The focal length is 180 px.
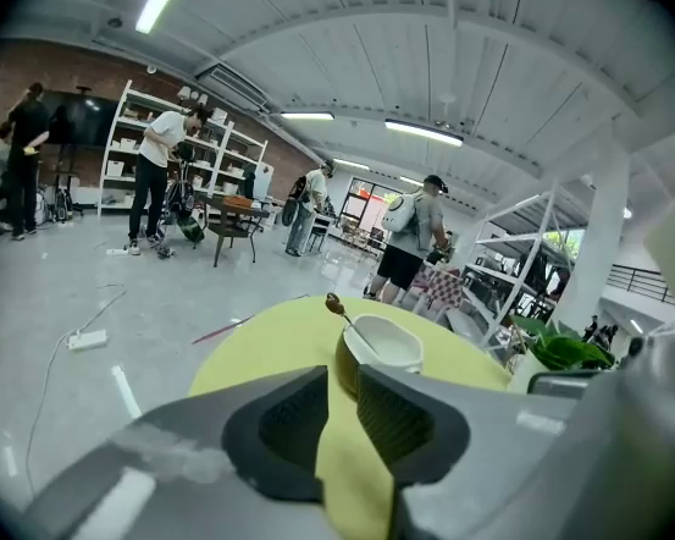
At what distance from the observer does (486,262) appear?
221.7 centimetres

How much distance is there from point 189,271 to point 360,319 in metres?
1.743

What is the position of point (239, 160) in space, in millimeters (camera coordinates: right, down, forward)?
(-2025, -2288, 3224)

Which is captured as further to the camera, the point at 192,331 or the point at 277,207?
the point at 277,207

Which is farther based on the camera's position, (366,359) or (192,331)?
(192,331)

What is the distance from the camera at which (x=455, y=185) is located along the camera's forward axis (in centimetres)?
337.2

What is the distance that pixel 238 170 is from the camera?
3.155 metres

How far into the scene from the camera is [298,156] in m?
4.480

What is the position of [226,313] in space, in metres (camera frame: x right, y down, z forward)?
(-0.764, 0.300, 1.133)

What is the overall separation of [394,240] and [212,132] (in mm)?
3810

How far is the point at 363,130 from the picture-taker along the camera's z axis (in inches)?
120.92

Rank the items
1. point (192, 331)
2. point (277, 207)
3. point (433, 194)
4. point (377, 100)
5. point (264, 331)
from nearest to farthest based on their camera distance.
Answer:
point (264, 331), point (192, 331), point (433, 194), point (377, 100), point (277, 207)

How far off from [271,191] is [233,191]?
120.6 cm

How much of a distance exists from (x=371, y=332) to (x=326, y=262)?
300.4 centimetres

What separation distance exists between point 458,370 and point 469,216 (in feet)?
16.661

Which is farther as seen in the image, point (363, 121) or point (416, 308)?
point (363, 121)

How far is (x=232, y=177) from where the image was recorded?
3.288 meters

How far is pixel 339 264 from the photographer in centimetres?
336.5

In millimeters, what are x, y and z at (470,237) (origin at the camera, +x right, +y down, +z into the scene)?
(3332, -809, 4014)

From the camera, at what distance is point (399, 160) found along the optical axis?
3.696 m

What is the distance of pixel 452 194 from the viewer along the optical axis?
402.3cm

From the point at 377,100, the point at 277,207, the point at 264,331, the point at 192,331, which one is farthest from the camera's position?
the point at 277,207

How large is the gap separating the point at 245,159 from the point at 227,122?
2.977 feet
